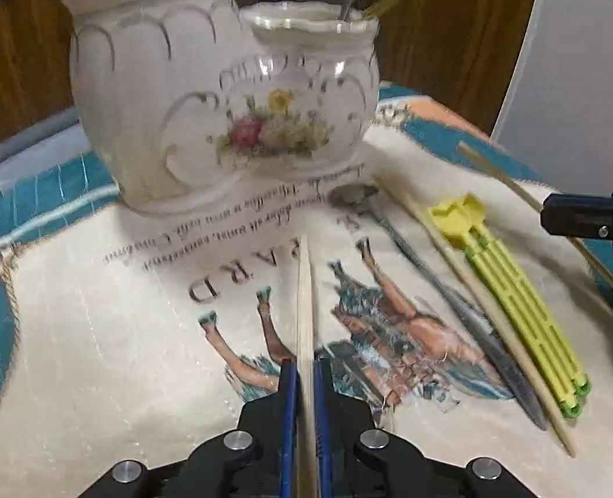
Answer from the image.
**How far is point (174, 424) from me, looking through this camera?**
It's roughly 4.5 in from the lens.

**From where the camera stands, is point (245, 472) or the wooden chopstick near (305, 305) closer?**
Point (245, 472) sits closer.

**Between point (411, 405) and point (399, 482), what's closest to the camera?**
The closer one is point (399, 482).

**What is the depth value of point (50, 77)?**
Depth: 42.7 in.

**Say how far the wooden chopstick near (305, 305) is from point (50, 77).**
The distance is about 63.6 in.

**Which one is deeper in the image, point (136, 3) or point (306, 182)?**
Farther: point (306, 182)

